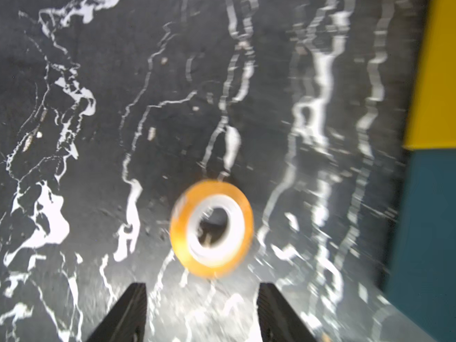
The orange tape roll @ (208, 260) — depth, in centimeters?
Roughly 15.0 centimeters.
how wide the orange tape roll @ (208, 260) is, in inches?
About 2.2 inches, judging by the image.
